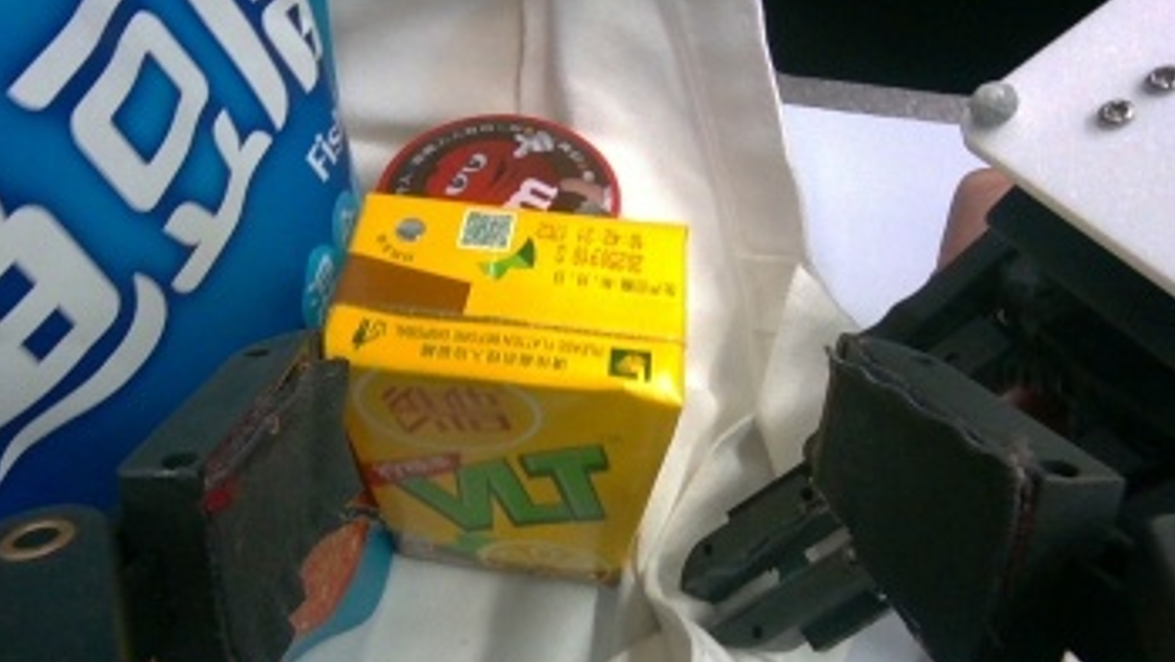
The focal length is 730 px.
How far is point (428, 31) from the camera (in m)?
0.221
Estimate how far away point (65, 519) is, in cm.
6.6
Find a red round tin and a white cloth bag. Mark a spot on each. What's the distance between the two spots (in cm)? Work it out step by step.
Red round tin: pixel (498, 162), depth ≈ 19.2 cm
White cloth bag: pixel (605, 55), depth ≈ 20.9 cm
Difference across the image ≈ 4.7 cm
Depth difference = 20.9 - 19.2 = 1.7 cm
Total distance = √(difference across the image² + depth difference²) = √(4.7² + 1.7²) = 5.0 cm
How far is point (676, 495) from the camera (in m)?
0.197
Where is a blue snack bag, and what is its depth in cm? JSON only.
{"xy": [15, 257], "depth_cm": 8.1}
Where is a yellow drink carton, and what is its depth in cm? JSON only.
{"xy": [511, 408], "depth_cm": 12.9}
